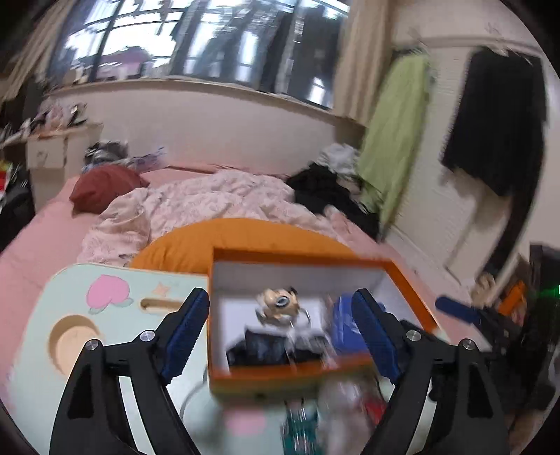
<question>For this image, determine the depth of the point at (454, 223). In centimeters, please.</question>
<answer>77.1 cm</answer>
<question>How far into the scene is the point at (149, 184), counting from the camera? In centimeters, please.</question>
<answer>93.5 cm</answer>
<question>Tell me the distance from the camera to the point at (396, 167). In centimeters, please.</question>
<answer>100.6 cm</answer>
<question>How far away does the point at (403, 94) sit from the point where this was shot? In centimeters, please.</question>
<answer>87.5 cm</answer>
